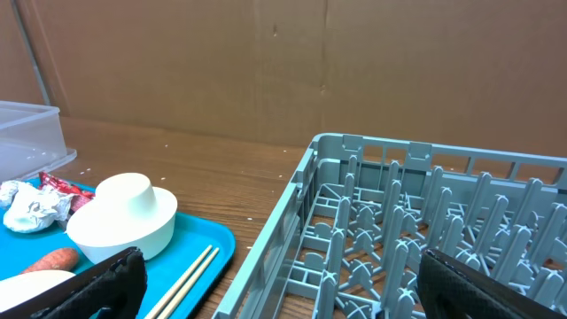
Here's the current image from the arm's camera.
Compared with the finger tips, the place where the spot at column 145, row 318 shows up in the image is lower.
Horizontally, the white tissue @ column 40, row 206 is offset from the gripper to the left.
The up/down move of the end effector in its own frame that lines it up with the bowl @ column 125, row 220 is 124 mm down.
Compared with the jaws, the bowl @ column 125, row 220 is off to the left.
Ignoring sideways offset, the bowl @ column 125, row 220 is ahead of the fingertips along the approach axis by 189 mm.
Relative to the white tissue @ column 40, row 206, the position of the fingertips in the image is lower.
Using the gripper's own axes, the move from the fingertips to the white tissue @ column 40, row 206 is 314 mm left, 140 mm down and 236 mm forward.
